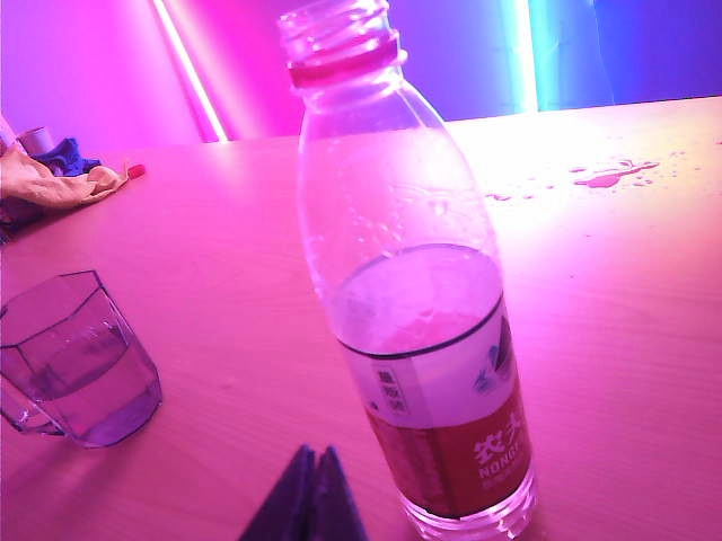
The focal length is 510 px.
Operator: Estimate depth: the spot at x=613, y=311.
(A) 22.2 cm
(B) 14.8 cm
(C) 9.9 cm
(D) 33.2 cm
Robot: D
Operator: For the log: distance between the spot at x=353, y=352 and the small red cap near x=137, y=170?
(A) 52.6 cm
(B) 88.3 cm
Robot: B
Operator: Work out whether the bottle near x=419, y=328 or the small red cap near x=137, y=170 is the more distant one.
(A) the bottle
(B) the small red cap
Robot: B
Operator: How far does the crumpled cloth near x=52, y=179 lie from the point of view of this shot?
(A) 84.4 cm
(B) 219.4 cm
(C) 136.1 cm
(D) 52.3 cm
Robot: A
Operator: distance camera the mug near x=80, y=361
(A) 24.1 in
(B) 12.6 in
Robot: B
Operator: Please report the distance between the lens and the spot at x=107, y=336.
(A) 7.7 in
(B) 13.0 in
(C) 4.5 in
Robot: B
